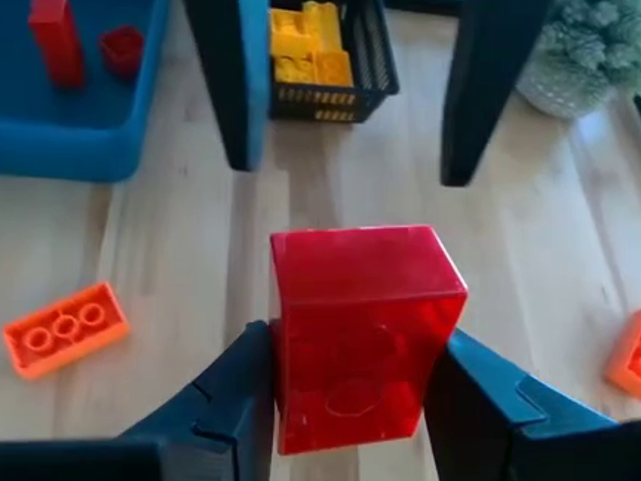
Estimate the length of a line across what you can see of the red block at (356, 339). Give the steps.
Actual span ≈ 3.0 cm
Edges: (278, 342), (447, 337)
Apparent span = √((447 − 278)² + (342 − 337)²) = 169 px
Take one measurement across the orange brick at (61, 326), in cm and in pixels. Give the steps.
Actual span ≈ 3.5 cm
Edges: (52, 305), (76, 358)
Apparent span = √((76 − 52)² + (358 − 305)²) = 58 px
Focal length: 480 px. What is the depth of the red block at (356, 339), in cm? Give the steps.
Distance = focal length × actual span ÷ apparent span = 480 × 3.0 ÷ 169 = 8.5 cm
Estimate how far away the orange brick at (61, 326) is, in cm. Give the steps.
Distance = focal length × actual span ÷ apparent span = 480 × 3.5 ÷ 58 = 29.0 cm
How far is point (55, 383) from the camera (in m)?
0.291
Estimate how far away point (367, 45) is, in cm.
42.9
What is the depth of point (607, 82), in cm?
39.2
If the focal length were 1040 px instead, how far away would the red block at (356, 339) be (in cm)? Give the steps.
Distance = focal length × actual span ÷ apparent span = 1040 × 3.0 ÷ 169 = 18.5 cm
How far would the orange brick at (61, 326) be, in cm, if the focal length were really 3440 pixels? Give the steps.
Distance = focal length × actual span ÷ apparent span = 3440 × 3.5 ÷ 58 = 207.6 cm
